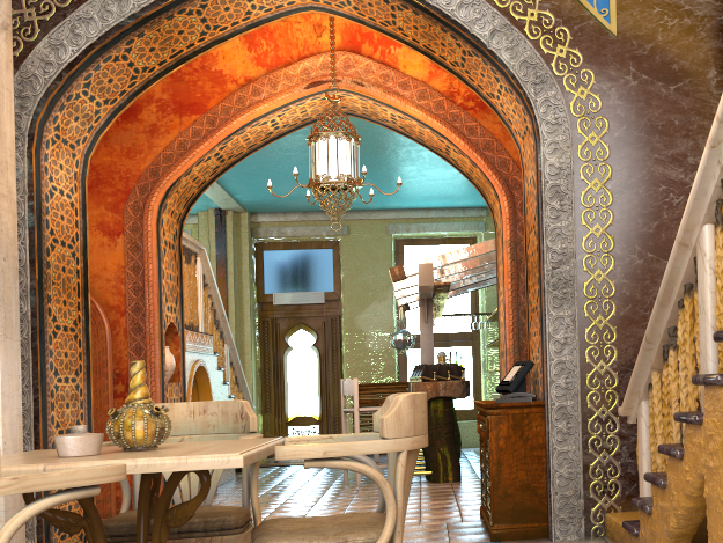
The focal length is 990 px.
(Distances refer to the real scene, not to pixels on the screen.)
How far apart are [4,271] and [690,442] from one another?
141 inches

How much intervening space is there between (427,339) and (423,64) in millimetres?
3815

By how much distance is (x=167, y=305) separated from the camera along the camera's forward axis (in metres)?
11.1

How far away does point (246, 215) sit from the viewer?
18.3m

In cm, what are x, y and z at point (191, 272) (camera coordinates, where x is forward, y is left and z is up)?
(1279, 204, -4)

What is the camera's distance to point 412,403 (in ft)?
12.2

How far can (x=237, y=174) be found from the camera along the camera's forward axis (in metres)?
15.4

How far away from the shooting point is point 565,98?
24.3ft

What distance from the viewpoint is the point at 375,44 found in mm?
10631

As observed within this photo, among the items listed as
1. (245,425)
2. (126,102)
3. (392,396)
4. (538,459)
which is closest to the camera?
(392,396)

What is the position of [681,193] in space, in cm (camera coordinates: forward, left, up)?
(729, -240, 60)

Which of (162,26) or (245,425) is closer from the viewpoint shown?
(245,425)

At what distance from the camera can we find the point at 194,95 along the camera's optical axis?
35.7 feet

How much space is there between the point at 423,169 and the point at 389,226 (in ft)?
11.1

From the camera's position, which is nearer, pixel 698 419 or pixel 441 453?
pixel 698 419

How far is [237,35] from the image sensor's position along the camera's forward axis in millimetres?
8763

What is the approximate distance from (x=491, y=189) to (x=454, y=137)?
75cm

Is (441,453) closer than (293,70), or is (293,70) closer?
(293,70)

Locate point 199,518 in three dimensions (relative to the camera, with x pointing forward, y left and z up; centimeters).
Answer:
(440, 68, -107)

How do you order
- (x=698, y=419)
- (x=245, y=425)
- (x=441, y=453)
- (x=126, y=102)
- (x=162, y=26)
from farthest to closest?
(x=441, y=453)
(x=126, y=102)
(x=162, y=26)
(x=245, y=425)
(x=698, y=419)

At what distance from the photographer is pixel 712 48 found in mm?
7398

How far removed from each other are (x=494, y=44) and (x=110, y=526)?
178 inches

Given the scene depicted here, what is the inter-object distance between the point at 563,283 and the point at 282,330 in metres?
11.9
